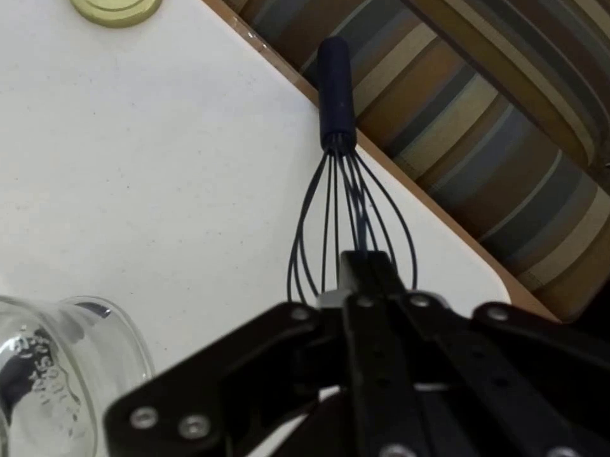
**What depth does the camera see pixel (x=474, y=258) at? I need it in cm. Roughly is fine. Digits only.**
33

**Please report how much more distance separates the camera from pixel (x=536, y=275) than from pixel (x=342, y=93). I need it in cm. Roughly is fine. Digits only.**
8

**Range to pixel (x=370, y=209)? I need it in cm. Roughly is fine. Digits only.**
32

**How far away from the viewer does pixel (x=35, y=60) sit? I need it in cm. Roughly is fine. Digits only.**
31

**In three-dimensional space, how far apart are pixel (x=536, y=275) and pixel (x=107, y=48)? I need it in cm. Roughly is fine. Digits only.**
37

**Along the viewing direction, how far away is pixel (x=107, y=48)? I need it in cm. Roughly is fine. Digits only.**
32

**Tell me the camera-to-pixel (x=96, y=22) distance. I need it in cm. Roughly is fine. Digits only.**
32

